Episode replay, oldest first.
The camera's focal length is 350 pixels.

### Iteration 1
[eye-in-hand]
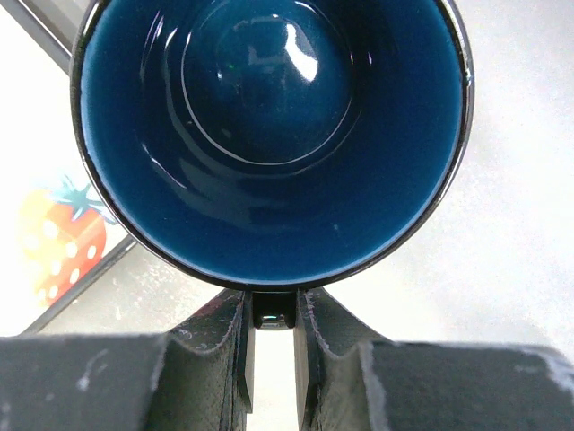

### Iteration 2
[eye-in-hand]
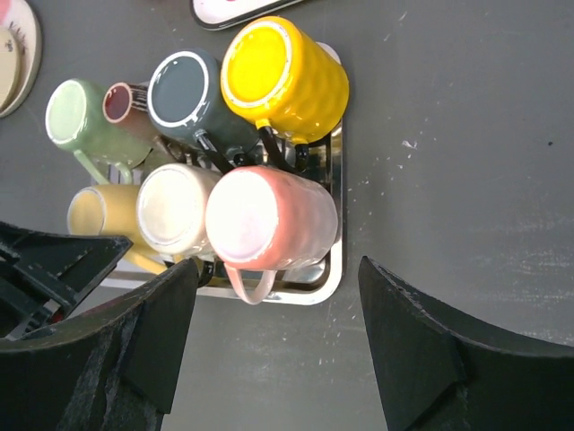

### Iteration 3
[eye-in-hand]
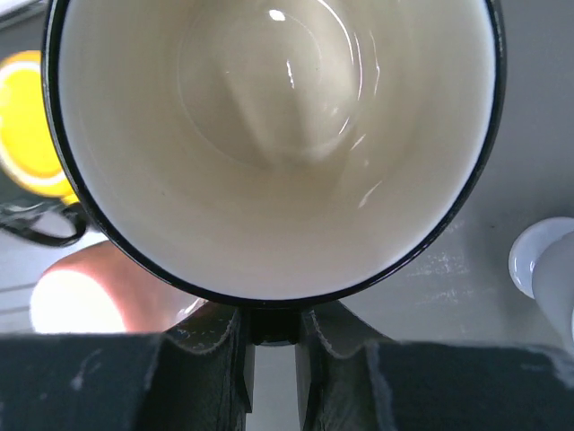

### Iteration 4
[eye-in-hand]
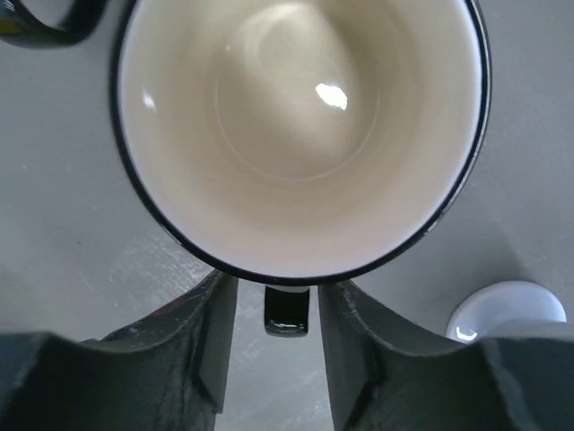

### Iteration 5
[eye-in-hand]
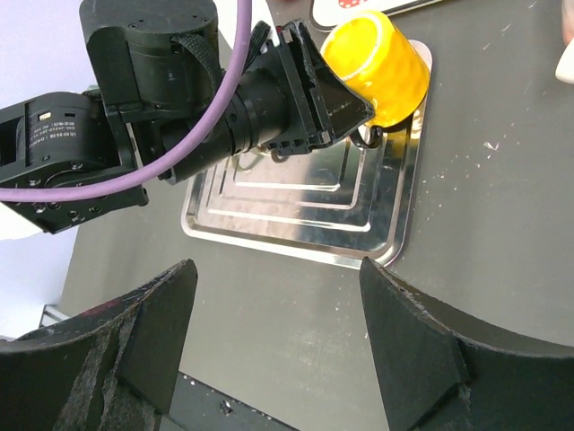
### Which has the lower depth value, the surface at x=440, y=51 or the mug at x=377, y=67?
the mug at x=377, y=67

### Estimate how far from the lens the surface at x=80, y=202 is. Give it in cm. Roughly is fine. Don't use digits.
twenty-two centimetres

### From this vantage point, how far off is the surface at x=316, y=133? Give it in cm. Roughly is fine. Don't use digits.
twenty-seven centimetres

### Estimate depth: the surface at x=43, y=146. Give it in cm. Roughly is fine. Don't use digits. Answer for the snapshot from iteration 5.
twenty centimetres

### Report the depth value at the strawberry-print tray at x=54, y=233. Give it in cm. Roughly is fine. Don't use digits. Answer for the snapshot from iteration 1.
twenty centimetres

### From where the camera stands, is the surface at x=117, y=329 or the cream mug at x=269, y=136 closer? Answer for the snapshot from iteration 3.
the cream mug at x=269, y=136

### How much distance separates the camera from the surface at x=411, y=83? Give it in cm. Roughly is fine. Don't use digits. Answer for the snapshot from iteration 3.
ten centimetres

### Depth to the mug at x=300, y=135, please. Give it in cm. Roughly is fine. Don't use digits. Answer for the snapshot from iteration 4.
sixteen centimetres

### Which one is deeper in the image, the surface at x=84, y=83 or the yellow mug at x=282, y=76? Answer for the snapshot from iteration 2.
the surface at x=84, y=83

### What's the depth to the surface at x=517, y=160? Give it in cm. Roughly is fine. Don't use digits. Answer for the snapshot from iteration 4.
seventeen centimetres

